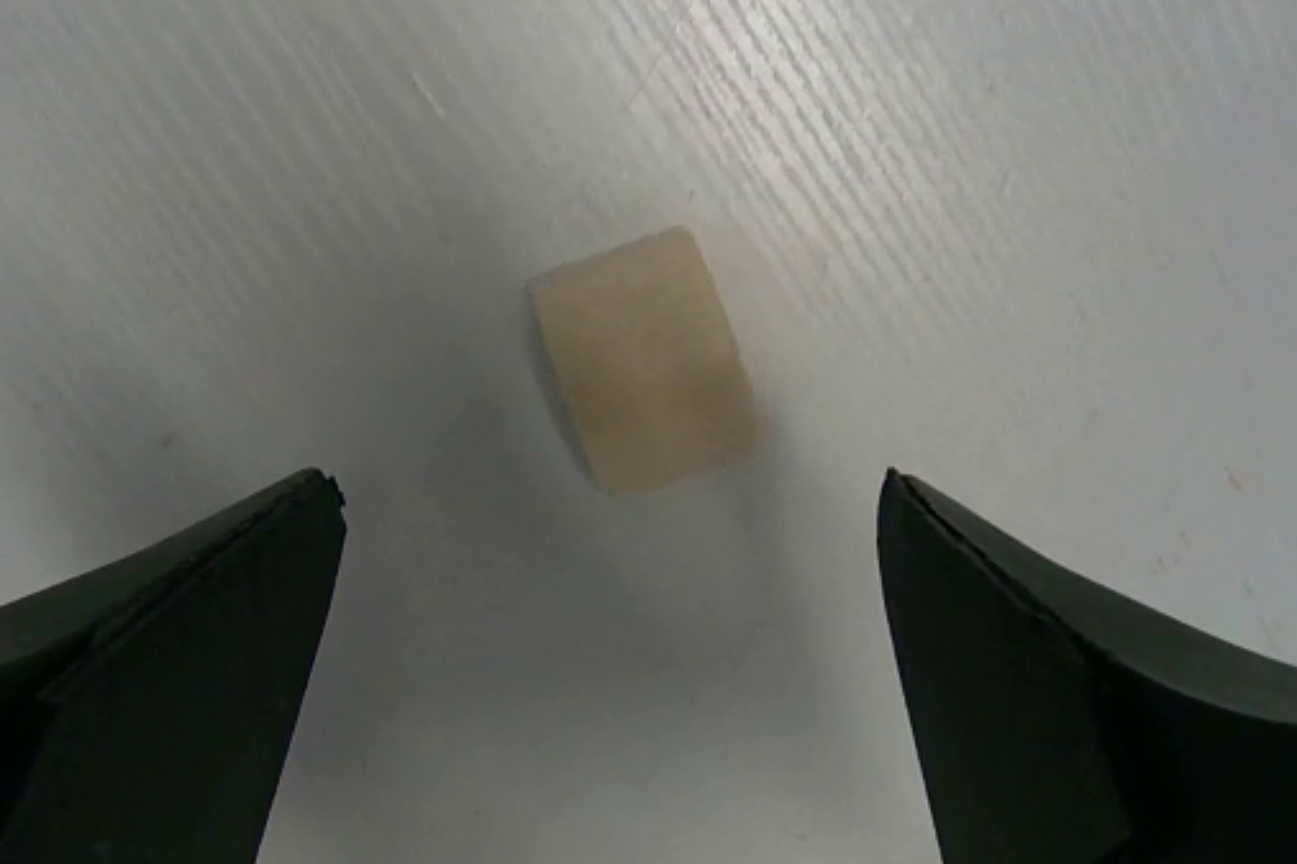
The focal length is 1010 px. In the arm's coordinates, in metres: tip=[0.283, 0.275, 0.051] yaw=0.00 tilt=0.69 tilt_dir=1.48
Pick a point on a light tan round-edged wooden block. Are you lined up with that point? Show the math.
Light tan round-edged wooden block: at (634, 319)
Going straight down, the gripper lands at: (601, 433)
Gap right in the image ≈ 0.006 m
Gap up in the image ≈ 0.021 m
Image right, in the arm's axes = (cos(yaw), sin(yaw)) = (cos(0.00), sin(0.00)) = (1.000, 0.000)
Image up, in the arm's axes = (-sin(yaw), cos(yaw)) = (0.000, 1.000)
Move = gap right · image right + gap up · image up = 0.006 · (1.000, 0.000) + 0.021 · (0.000, 1.000) = (0.006, 0.021) m
Target = tip + move = (0.283, 0.275) + (0.006, 0.021) = (0.289, 0.296) m
Length of the move = √(0.006² + 0.021²) = 0.022 m
Lined up (within 0.02 m)? 0.022 ≥ 0.02, so no
